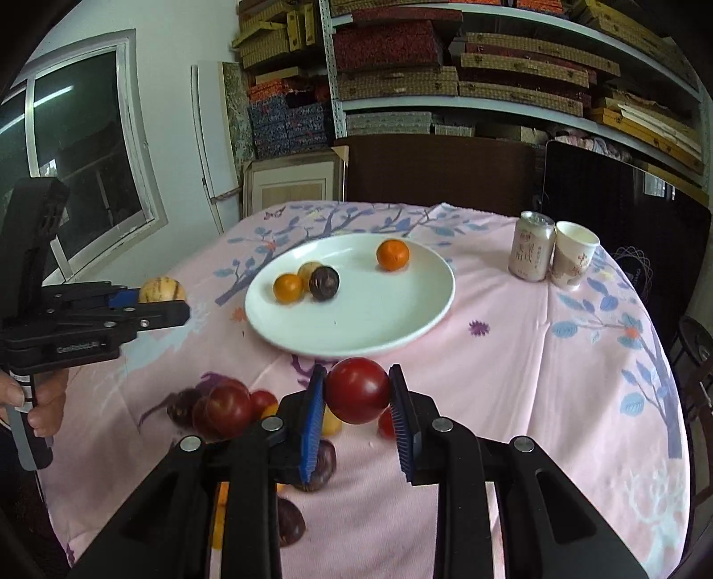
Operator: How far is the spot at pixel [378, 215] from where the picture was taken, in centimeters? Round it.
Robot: Roughly 56 centimeters from the viewpoint.
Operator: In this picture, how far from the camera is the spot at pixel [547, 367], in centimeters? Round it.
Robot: Around 23 centimeters.
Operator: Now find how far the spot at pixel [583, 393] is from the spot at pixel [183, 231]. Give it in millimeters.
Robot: My estimate is 1578 millimeters.
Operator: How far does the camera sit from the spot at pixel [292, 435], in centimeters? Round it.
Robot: Roughly 7 centimeters.
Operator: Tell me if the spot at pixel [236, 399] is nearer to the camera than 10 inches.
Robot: yep
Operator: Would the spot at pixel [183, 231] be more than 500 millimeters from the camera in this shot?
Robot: yep
